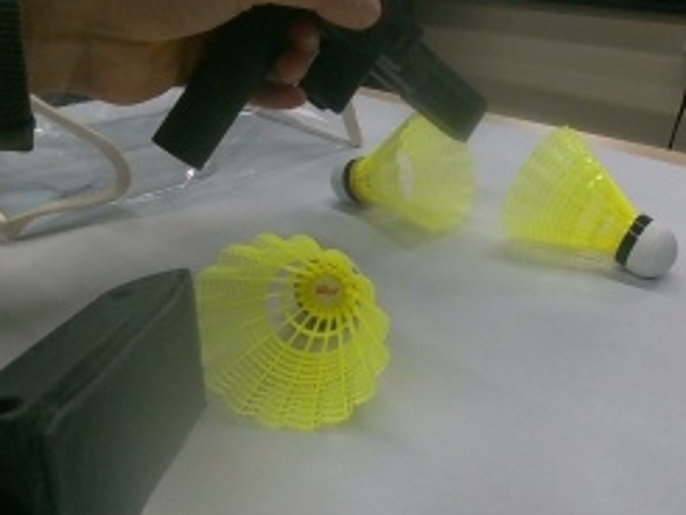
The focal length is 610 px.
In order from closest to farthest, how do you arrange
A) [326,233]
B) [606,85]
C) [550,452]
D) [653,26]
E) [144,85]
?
[550,452] < [144,85] < [326,233] < [653,26] < [606,85]

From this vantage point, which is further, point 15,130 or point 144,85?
point 144,85

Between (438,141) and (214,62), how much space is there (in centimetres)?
12.0

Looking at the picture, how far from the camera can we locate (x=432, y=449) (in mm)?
191

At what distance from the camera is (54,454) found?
5.7cm

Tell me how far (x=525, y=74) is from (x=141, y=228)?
1495 millimetres

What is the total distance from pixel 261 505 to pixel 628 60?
1551 mm

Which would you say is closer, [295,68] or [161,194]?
[295,68]

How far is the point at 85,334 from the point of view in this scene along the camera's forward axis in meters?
0.071

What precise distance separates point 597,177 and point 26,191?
33.2cm

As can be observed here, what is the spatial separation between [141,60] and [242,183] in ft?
0.526

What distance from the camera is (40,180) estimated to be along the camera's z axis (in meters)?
0.413

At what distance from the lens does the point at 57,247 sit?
13.07 inches

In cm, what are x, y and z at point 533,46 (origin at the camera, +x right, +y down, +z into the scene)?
(51.4, -57.1, 157.8)

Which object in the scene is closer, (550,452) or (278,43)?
(550,452)

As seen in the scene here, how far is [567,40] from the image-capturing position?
150.9 centimetres

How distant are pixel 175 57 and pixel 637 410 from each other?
8.97 inches

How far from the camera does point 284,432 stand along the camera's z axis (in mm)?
202

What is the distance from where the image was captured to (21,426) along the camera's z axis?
0.183ft

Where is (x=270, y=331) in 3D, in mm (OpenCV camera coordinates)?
(-25, 27, 227)

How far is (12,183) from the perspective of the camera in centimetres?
40.9

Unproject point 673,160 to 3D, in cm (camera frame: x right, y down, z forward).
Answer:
(28.0, -8.2, 48.1)

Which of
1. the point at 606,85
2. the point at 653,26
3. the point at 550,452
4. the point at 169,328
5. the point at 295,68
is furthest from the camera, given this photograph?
the point at 606,85
